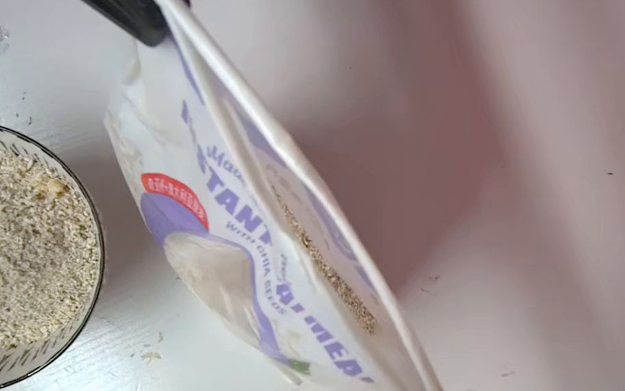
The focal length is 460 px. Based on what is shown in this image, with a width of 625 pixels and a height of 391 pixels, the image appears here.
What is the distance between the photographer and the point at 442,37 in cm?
31.2

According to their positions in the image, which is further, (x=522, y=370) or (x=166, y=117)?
(x=522, y=370)

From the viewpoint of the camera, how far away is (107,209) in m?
0.295

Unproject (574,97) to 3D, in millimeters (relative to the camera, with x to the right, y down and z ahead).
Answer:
(195, -68, 316)

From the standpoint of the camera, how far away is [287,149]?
3.68 inches

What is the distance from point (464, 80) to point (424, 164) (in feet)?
0.204

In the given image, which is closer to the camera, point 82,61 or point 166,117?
point 166,117

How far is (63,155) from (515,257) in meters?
0.290

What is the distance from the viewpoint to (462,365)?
30.1cm

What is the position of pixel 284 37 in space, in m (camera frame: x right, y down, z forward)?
(-0.014, -0.092, 0.305)

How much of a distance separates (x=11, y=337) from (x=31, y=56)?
5.68 inches

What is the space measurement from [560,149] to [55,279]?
0.317 metres

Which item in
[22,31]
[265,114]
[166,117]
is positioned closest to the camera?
[265,114]

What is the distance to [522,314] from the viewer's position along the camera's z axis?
1.003ft

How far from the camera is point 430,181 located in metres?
0.307

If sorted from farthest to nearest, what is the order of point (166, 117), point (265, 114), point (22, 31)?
1. point (22, 31)
2. point (166, 117)
3. point (265, 114)

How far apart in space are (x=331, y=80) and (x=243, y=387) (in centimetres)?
19.0

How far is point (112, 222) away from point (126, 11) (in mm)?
206

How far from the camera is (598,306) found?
30.9cm

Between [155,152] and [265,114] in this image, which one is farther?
[155,152]

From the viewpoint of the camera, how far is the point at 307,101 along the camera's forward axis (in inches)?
11.98

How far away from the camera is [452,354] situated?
0.301 metres

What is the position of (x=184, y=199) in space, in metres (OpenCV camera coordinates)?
(-0.036, 0.002, 0.145)
